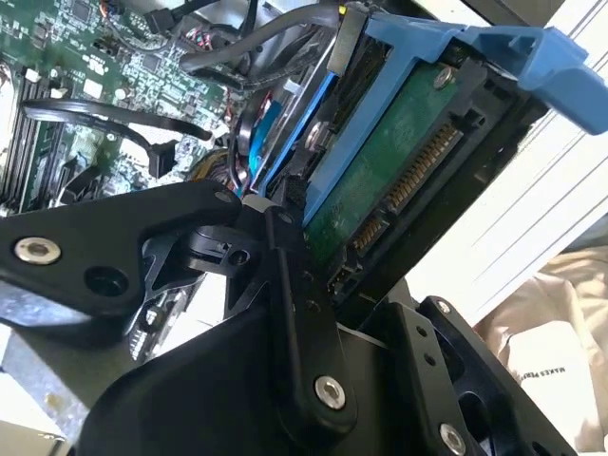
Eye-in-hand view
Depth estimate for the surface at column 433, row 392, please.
7.5 centimetres.

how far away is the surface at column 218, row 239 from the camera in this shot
10.2 centimetres.

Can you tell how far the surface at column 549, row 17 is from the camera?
16.0 centimetres.

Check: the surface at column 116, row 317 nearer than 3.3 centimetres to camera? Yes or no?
No.

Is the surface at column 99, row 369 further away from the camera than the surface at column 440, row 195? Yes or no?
No.

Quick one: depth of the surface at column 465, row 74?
8.6 centimetres.

